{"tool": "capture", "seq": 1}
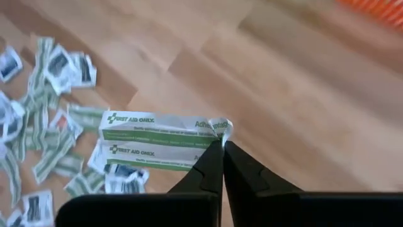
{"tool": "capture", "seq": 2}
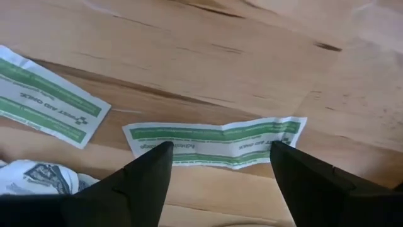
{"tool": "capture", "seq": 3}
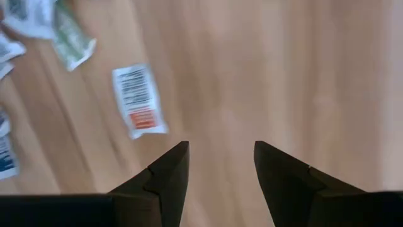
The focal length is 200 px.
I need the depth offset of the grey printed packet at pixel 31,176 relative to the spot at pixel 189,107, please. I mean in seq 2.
Roughly 0.9 inches farther from the camera.
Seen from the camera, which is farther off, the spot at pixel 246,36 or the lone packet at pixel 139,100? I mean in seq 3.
Looks like the lone packet at pixel 139,100.
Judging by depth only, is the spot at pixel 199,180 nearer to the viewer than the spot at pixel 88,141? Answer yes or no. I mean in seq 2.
no
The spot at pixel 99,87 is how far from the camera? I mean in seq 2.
The camera is 3.0 inches from the spot at pixel 99,87.
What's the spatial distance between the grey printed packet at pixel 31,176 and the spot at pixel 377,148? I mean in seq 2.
Around 6.9 inches, point to point.
